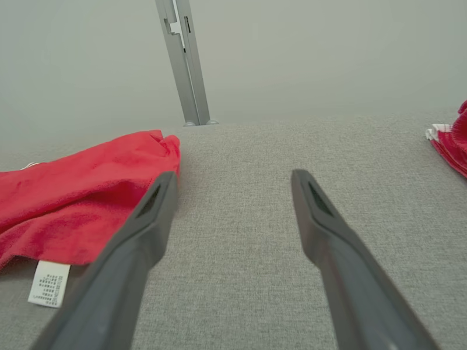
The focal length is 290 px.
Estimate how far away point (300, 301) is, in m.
0.189
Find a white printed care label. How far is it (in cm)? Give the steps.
Location: (51, 274)
Endpoints: (44, 305), (53, 263)
Apparent size = sqrt((53 - 44)^2 + (305 - 263)^2) = 43 px
True size ≈ 3.2 cm
Depth = focal length * true size / apparent size = 290 * 3.2 / 43 = 21.6 cm
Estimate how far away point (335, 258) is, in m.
0.072
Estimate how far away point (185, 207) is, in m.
0.280
